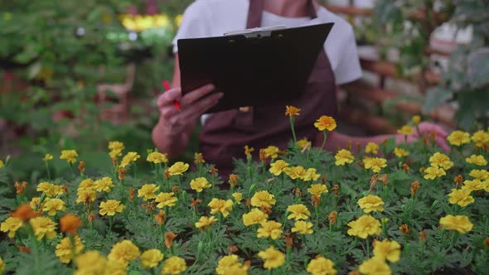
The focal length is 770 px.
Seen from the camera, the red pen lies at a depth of 128 cm.
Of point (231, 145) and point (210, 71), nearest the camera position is point (210, 71).
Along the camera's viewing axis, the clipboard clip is 114 cm out.
